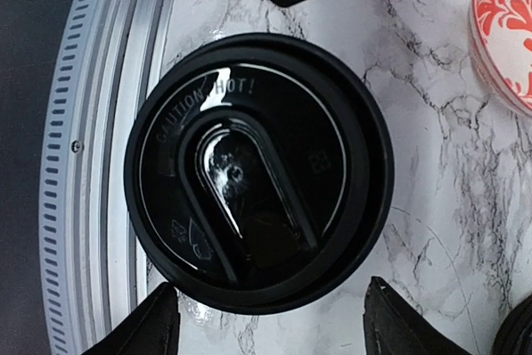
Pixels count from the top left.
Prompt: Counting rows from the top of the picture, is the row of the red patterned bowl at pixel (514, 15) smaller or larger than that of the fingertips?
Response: The row number is smaller for the red patterned bowl at pixel (514, 15).

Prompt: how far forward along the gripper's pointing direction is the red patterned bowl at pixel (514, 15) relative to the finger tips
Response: The red patterned bowl at pixel (514, 15) lies ahead of the gripper tips, along the gripper axis, by 5 inches.

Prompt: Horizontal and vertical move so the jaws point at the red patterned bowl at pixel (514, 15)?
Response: To line the gripper up with the red patterned bowl at pixel (514, 15), it should move 8 inches right and 4 inches up.

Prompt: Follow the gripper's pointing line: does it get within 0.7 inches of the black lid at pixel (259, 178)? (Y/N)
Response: N

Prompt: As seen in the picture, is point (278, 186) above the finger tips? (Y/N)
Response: Y.

